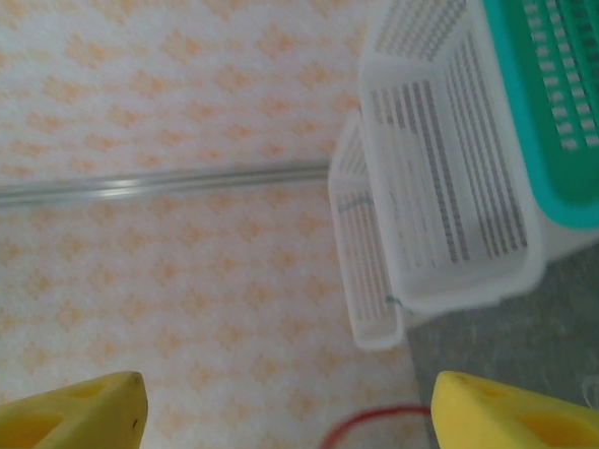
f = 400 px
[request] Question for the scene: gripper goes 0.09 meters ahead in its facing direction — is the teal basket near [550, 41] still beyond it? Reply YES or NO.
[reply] YES
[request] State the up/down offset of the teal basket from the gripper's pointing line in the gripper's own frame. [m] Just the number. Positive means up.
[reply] 0.077
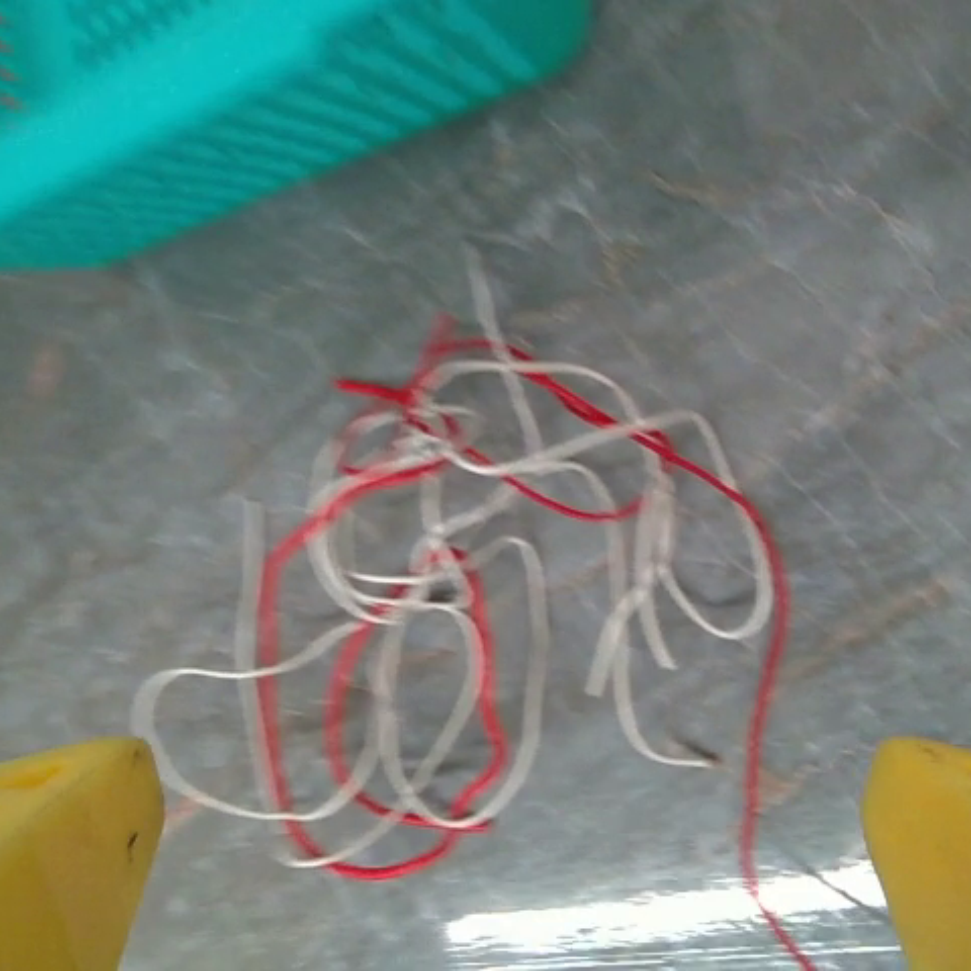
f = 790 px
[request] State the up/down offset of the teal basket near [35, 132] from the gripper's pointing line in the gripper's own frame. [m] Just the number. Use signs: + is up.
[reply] 0.067
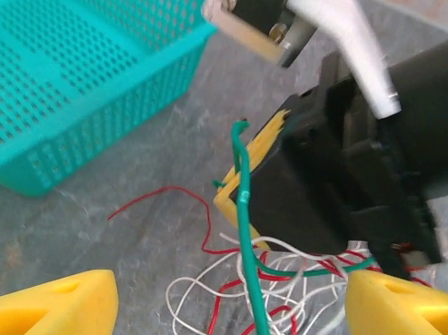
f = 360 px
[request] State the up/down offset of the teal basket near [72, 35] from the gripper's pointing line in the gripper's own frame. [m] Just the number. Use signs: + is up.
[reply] 0.016
